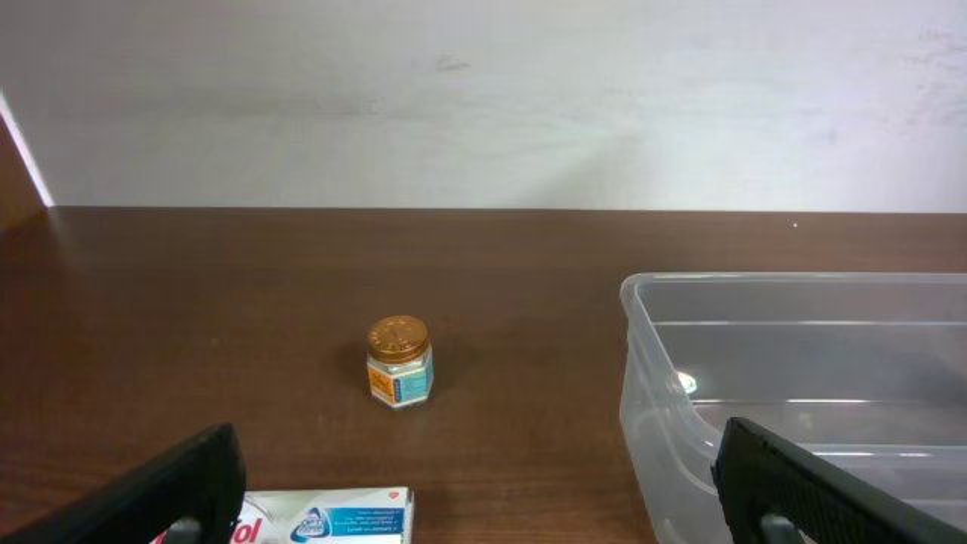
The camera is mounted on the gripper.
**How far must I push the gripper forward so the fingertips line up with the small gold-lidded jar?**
Projected onto the approach axis, the distance from the fingertips to the small gold-lidded jar comes to 19.3 centimetres.

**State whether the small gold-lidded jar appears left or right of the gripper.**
Aligning the TCP with the small gold-lidded jar requires a shift to the left.

